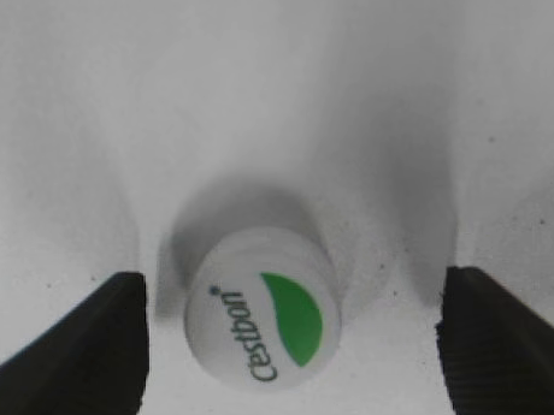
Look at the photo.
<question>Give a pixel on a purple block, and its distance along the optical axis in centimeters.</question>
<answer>I can't see the purple block here.</answer>
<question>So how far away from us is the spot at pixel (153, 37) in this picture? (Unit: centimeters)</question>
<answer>10.5cm.</answer>
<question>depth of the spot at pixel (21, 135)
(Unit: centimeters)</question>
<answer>11.4cm.</answer>
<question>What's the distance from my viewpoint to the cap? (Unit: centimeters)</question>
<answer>11.0cm.</answer>
